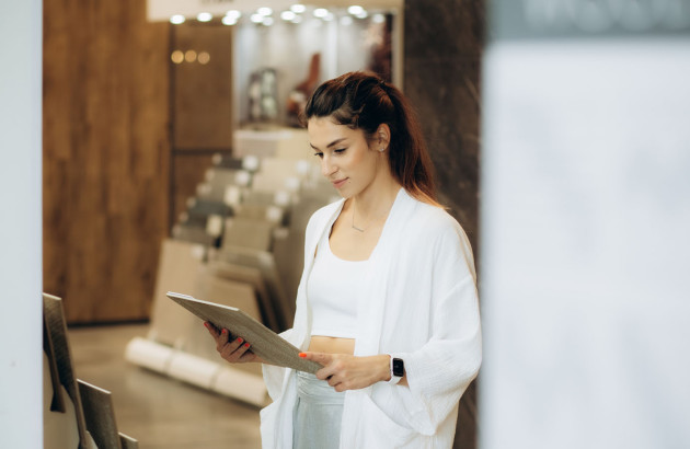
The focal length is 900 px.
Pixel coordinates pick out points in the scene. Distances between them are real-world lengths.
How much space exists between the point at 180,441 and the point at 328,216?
309 cm

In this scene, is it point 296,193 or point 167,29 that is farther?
point 167,29

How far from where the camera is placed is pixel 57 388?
6.74 feet

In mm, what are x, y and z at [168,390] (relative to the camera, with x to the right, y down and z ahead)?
(-1197, 1122, 6078)

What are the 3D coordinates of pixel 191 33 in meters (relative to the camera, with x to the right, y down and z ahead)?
(-1.41, -1.75, 8.22)

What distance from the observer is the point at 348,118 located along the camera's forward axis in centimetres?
206

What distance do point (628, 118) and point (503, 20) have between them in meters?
0.72

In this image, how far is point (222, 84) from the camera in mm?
8328

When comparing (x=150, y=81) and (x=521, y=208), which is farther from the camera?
(x=150, y=81)

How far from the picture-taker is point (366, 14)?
6254mm

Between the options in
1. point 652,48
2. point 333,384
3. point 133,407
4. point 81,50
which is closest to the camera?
point 333,384

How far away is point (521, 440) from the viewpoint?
3777 millimetres

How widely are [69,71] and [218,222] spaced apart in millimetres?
2467

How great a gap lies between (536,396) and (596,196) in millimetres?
871

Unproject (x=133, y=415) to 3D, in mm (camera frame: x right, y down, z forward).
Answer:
(-1286, 1160, 5453)

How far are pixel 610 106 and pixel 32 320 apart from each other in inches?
103

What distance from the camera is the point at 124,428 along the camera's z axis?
5.22m

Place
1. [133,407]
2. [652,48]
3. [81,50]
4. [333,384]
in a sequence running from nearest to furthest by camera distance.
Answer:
1. [333,384]
2. [652,48]
3. [133,407]
4. [81,50]

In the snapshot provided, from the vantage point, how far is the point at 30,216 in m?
1.36

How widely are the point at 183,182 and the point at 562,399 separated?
5470 mm

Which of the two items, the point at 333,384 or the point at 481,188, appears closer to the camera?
the point at 333,384

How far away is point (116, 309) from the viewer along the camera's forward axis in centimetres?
828

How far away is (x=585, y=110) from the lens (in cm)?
350
